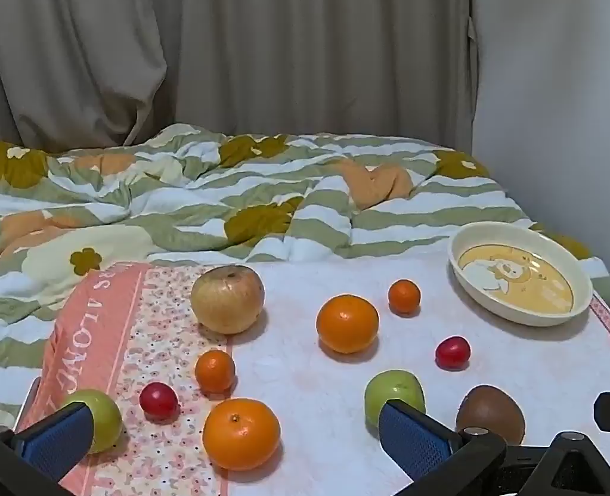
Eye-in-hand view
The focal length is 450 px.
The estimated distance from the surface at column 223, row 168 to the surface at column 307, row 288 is 874 mm.
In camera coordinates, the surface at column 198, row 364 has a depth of 370 mm.
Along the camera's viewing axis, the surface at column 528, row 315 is 434 mm out.
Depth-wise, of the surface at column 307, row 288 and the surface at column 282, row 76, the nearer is the surface at column 307, row 288.
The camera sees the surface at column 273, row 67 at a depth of 1520 mm.
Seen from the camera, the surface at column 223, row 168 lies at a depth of 1305 mm.
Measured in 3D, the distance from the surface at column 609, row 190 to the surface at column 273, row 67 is 1160 mm.
